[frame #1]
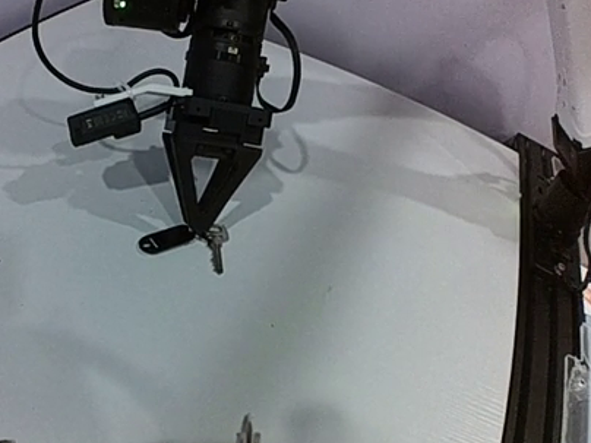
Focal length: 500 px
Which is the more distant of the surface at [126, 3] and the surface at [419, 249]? the surface at [419, 249]
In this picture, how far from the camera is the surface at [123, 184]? 16.9 inches
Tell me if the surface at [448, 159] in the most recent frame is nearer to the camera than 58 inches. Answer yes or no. yes
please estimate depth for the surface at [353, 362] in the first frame 14.3 inches
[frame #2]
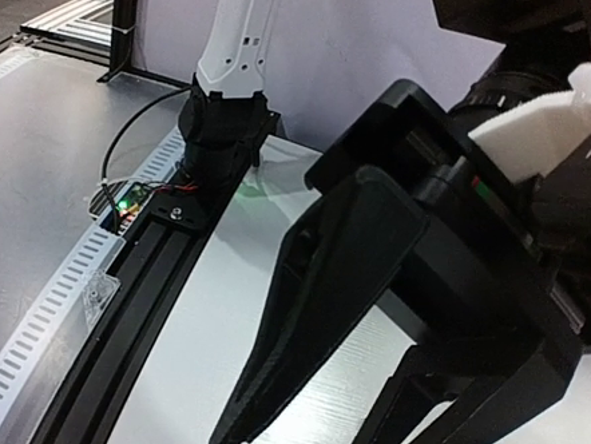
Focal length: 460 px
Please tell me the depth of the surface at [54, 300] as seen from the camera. 15.8 inches
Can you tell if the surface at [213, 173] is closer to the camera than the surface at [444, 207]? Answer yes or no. no
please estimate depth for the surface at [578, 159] 2.7 inches
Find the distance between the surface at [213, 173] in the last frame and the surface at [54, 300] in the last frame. 9.3 inches
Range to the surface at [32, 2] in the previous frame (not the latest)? 25.1 inches
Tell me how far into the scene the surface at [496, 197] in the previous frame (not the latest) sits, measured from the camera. 22.6 inches
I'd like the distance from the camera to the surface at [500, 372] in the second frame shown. 4.2 inches
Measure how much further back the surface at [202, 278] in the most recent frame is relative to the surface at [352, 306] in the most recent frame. 14.6 inches
